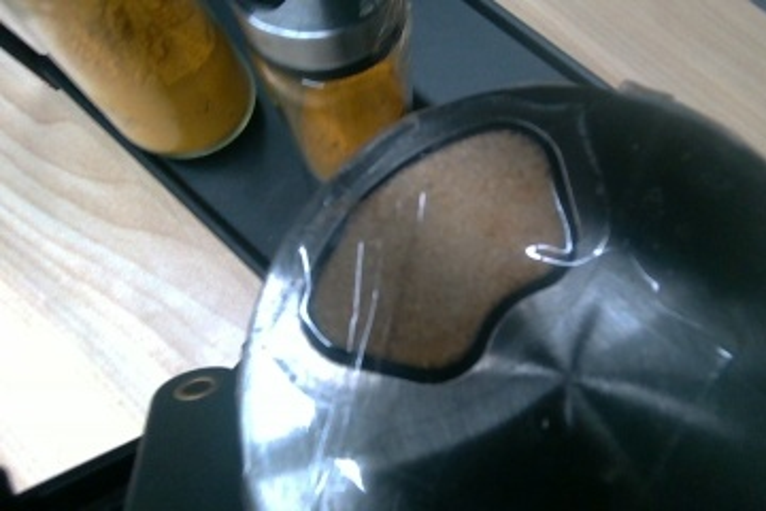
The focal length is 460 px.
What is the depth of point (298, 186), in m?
0.271
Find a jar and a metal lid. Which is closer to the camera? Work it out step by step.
Jar: pixel (145, 54), depth ~ 20.1 cm
Metal lid: pixel (313, 37), depth ~ 15.9 cm
Compare the depths: 15.9 < 20.1
Answer: metal lid
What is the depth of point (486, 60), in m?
0.301
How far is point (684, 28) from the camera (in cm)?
32.5
